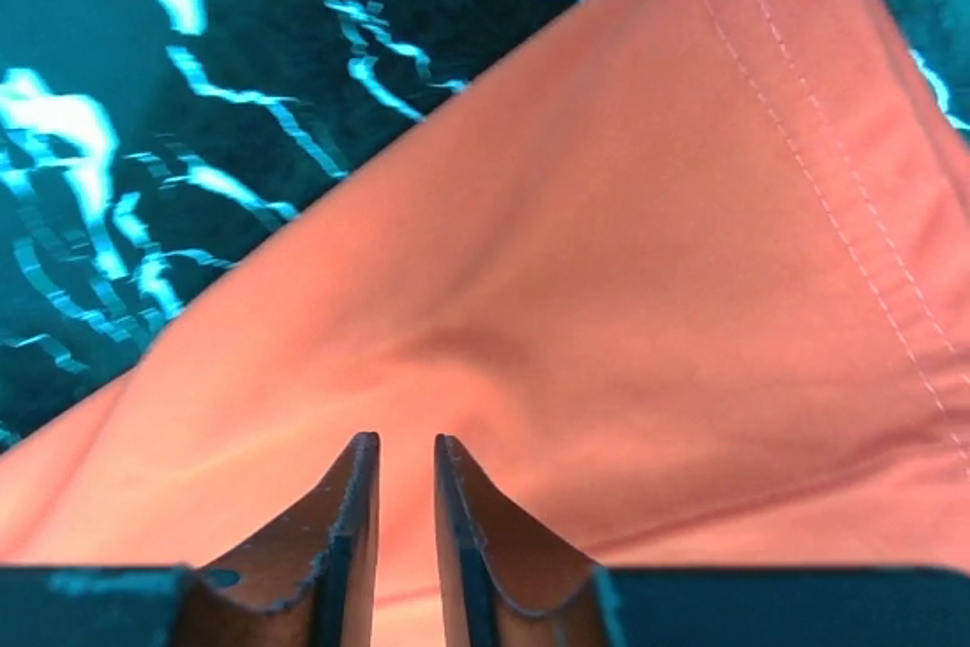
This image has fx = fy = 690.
[request] Align with the orange cloth near (662, 267): left or right?
[reply] right
[request] What depth would a depth sensor at the camera report for the orange cloth near (662, 267)? In centimetres, please. No need to be exact.
[reply] 13
